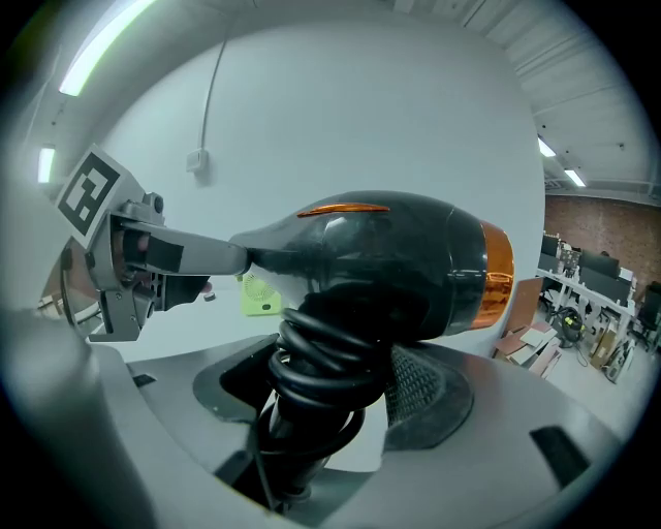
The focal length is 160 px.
In this image, the depth of pixel x=303, y=137 is roughly 47.8 cm.
From the viewpoint of this photo, pixel x=425, y=279 is 7.2 cm away.
The photo places pixel x=218, y=321 at a depth of 41.5 cm.
Along the camera's viewing axis, pixel x=241, y=183 is 52.6 cm out.
A string stretched from pixel x=425, y=279 to pixel x=218, y=321 would measure 55.6 cm.
The range from the camera to pixel x=445, y=155 is 46.6 cm.
Pixel x=241, y=183 and pixel x=445, y=155 sit about 81.8 cm from each other.
